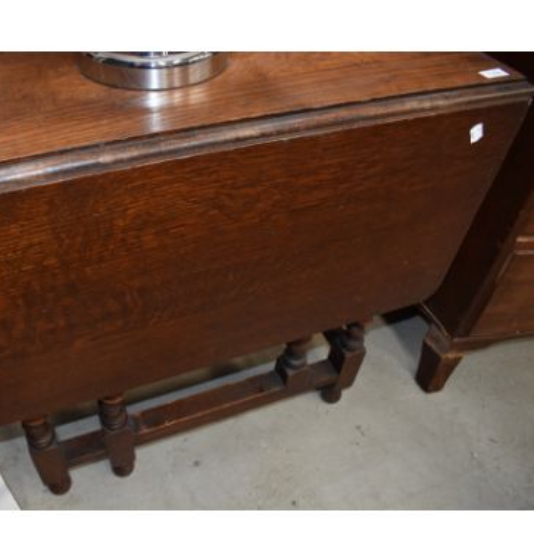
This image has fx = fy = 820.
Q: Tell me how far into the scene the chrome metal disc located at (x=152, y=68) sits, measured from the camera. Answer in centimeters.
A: roughly 95.4 centimeters
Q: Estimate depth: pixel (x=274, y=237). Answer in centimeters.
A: roughly 100.7 centimeters
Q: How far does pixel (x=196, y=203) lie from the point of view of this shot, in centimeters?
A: roughly 92.8 centimeters
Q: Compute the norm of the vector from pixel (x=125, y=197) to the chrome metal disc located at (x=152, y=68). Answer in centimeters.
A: roughly 17.1 centimeters
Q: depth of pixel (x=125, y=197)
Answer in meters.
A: roughly 0.891 meters
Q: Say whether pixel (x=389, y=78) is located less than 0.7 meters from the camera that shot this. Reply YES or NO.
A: NO
